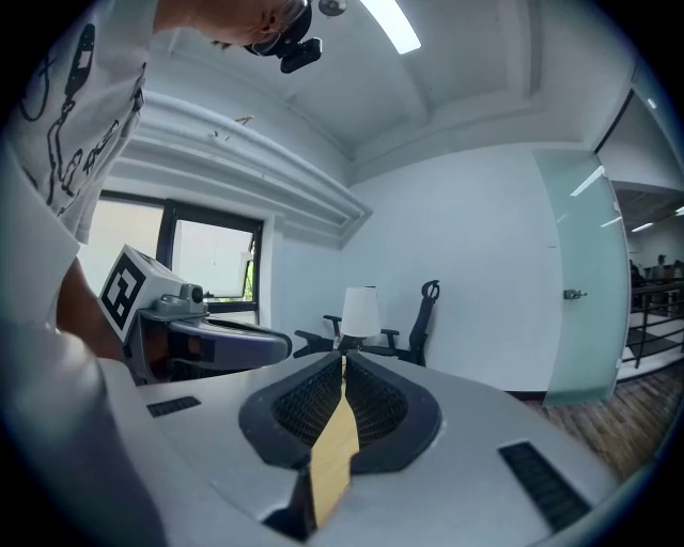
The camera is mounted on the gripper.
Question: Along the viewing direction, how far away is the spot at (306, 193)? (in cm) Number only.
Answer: 158.4

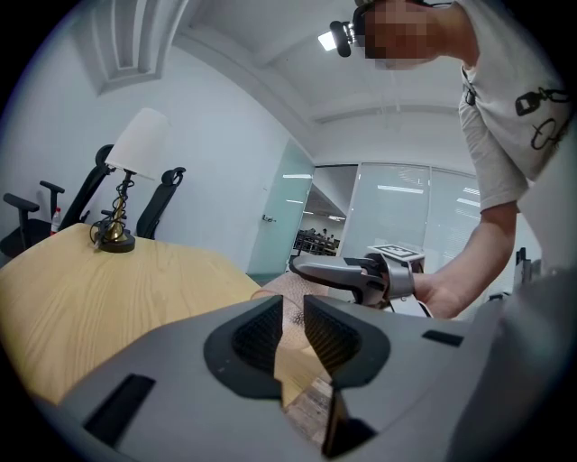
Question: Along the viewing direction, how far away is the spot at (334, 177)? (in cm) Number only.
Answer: 313.0

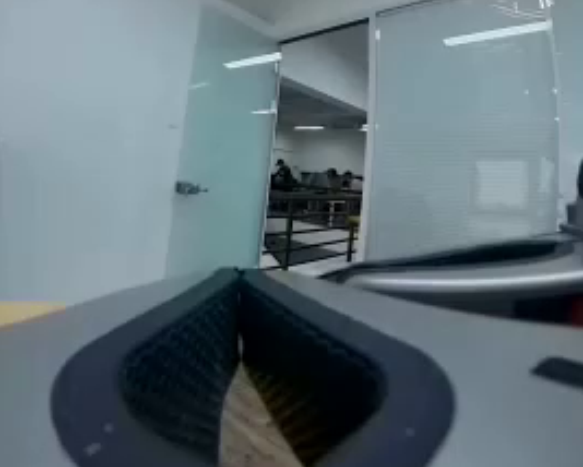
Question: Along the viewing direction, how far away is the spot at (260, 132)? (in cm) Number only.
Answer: 253.1

